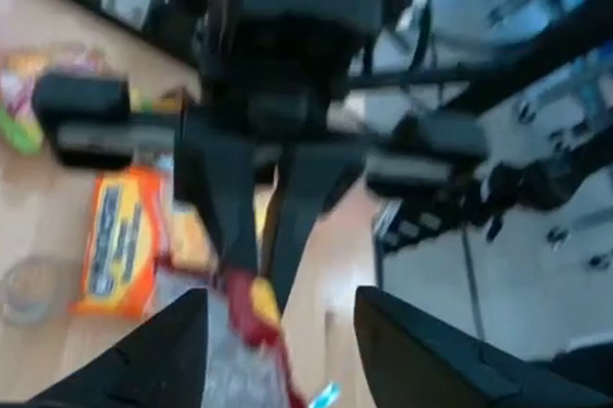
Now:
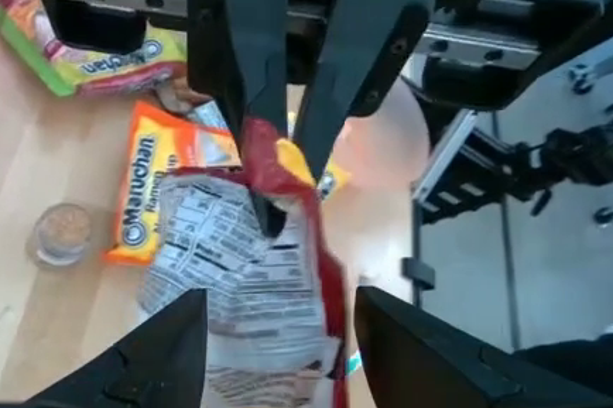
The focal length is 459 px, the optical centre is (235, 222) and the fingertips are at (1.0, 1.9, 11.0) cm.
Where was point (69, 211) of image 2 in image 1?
[36, 266]
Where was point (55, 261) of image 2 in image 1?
[21, 318]
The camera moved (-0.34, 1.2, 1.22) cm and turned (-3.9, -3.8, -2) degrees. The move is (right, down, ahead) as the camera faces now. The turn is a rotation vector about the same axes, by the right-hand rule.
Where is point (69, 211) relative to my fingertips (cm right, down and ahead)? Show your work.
Same point in image 1: (36, 266)
Lens distortion: small
Without the rotation = (36, 266) rotated by (3.9, 3.8, 2) degrees = (71, 228)
Disparity in y = 228 - 211 = 17 px
Pixels from centre = 228 - 222 = 6 px
Depth = (focal length × move down - pixels from centre × move ahead) / disparity = (459 × 1.2 - 6 × 1.22) / 17 = (550.8 - 7.32) / 17 = 543.48 / 17 = 32.0 cm
Right of the camera = (x - centre x) × depth / focal length = (69 - 235) × 32.0 / 459 = -11.6 cm
Down from the camera = (y - centre y) × depth / focal length = (211 - 222) × 32.0 / 459 = -0.8 cm
From the fingertips = (right, down, depth) - fingertips = (-11.6, -0.8, 32.0) - (1.0, 1.9, 11.0) = (-12.6, -2.7, 21.0) cm
Between the fingers? no
